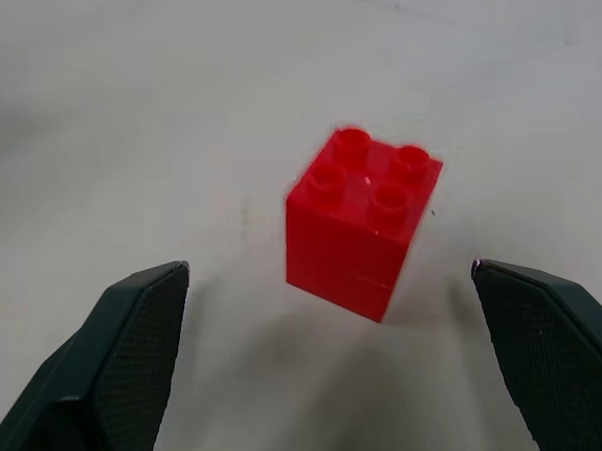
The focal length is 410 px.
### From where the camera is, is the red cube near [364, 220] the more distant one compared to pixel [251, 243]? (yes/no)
No.

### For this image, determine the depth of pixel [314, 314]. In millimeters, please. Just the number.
114

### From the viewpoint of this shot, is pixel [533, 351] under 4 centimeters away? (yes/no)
No.

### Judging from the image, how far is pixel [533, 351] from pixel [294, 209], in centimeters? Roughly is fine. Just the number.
6

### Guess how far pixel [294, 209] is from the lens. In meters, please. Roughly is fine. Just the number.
0.10

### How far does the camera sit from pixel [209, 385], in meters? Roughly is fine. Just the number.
0.10

